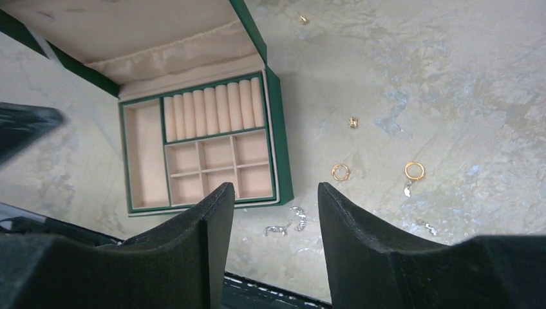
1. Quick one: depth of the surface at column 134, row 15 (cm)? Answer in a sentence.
The surface at column 134, row 15 has a depth from the camera of 28.1 cm.
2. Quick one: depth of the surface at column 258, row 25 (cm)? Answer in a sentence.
The surface at column 258, row 25 has a depth from the camera of 40.5 cm.
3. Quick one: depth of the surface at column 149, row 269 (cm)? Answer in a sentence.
The surface at column 149, row 269 has a depth from the camera of 5.3 cm.
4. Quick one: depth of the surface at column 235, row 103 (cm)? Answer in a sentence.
The surface at column 235, row 103 has a depth from the camera of 35.3 cm.
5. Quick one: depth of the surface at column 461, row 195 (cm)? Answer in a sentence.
The surface at column 461, row 195 has a depth from the camera of 33.4 cm.
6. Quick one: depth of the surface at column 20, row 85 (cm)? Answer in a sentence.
The surface at column 20, row 85 has a depth from the camera of 53.1 cm.
